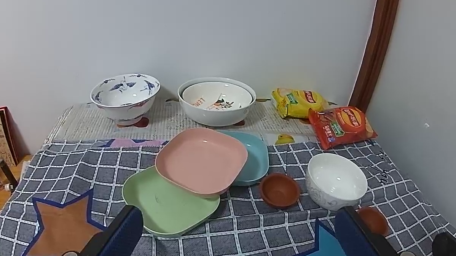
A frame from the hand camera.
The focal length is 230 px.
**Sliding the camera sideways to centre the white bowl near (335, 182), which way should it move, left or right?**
Right

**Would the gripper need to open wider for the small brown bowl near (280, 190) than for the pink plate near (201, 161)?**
No

